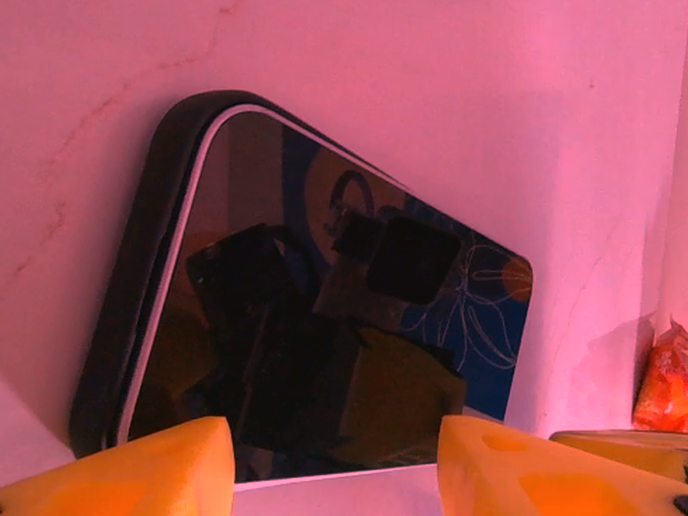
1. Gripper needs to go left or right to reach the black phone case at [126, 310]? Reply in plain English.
For the black phone case at [126, 310], it's left.
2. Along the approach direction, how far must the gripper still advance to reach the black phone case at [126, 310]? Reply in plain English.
0.006 metres ahead.
